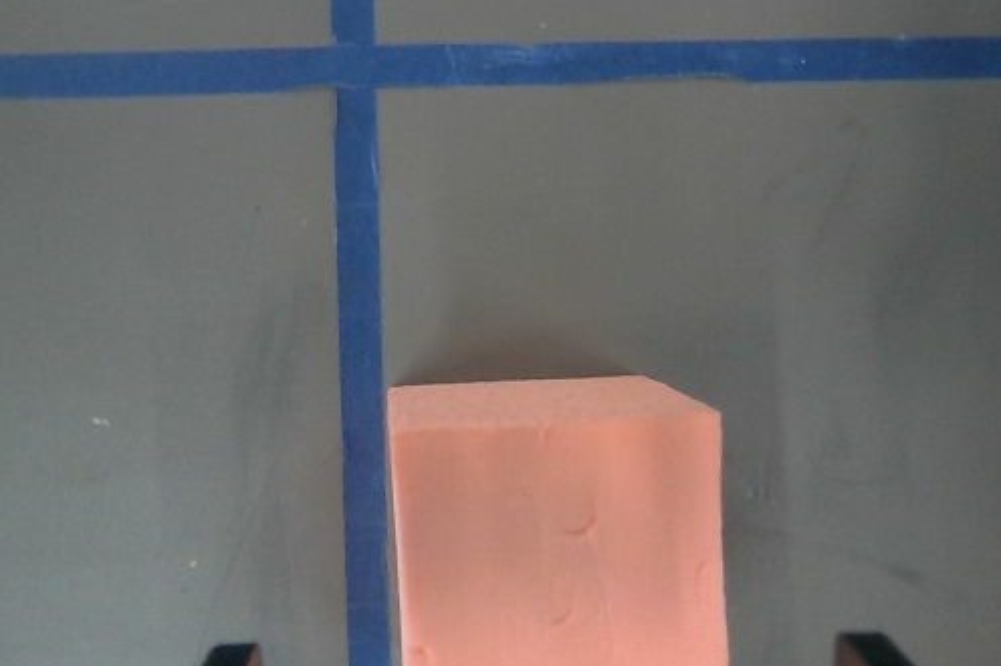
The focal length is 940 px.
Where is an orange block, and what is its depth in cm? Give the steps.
Pixel: (564, 636)
Edge pixels: (401, 587), (722, 571)
Size in the image = √((722 − 401)² + (587 − 571)²) = 321 px
Physical size ≈ 5.5 cm
Distance from the camera = focal length × physical size ÷ size in the image = 940 × 5.5 ÷ 321 = 16.1 cm
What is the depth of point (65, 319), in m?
0.212
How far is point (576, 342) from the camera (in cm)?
21.9
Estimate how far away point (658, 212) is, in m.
0.219
